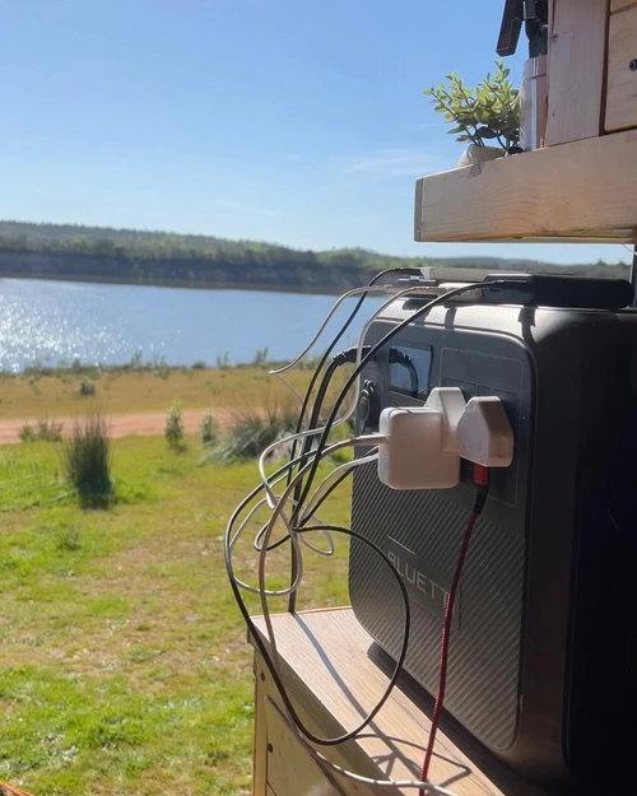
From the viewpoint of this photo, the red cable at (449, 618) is 98 cm away.
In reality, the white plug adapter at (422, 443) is 7 cm wide.
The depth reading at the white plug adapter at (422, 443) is 98 cm.
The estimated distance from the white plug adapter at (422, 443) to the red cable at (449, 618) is 14 cm.
